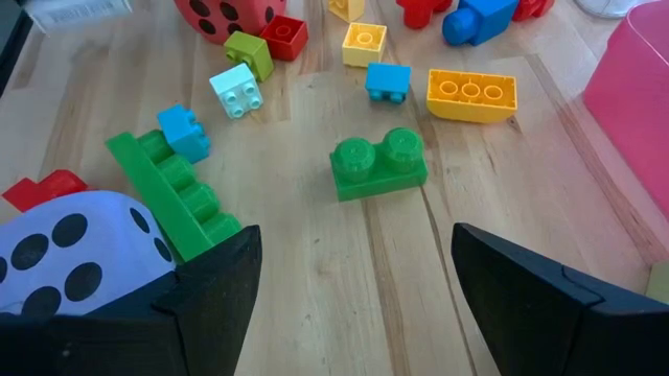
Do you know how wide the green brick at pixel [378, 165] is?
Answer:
Somewhere near 3.5 cm.
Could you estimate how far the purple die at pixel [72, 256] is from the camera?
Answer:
Close to 15.5 cm.
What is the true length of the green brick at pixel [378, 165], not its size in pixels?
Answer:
close to 6.0 cm
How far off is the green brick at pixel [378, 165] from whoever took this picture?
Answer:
Roughly 22.7 cm from the viewpoint.
